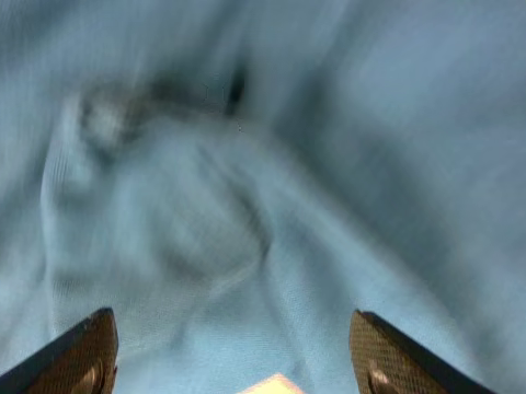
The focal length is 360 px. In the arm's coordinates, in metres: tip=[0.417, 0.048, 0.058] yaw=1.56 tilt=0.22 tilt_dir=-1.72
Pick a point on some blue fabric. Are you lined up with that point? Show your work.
Blue fabric: at (384, 196)
Spot straight below the gripper: (275, 217)
Error right in the image ≈ 0.043 m
Error up in the image ≈ 0.014 m
Image right, in the arm's axes = (cos(yaw), sin(yaw)) = (cos(1.56), sin(1.56)) = (0.011, 1.000)
Image up, in the arm's axes = (-sin(yaw), cos(yaw)) = (-1.000, 0.011)
Move = error right × image right + error up × image up = 0.043 × (0.011, 1.000) + 0.014 × (-1.000, 0.011) = (-0.014, 0.043) m
Goal = tip + move = (0.417, 0.048) + (-0.014, 0.043) = (0.403, 0.091) m
Length of the move = √((-0.014)² + 0.043²) = 0.045 m
Lined up (within 0.02 m)? 0.045 ≥ 0.02, so no
